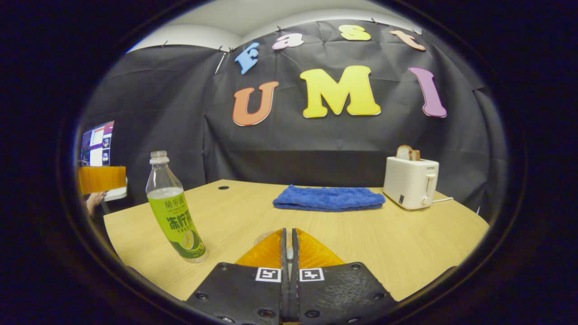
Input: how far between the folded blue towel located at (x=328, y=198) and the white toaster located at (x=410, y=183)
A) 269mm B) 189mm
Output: A
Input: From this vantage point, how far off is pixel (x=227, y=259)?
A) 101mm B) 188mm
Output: B
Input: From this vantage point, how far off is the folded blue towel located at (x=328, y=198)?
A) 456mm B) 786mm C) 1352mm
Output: A
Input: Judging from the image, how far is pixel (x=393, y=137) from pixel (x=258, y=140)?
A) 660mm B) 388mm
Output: A
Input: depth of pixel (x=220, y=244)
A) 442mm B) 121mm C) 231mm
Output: C
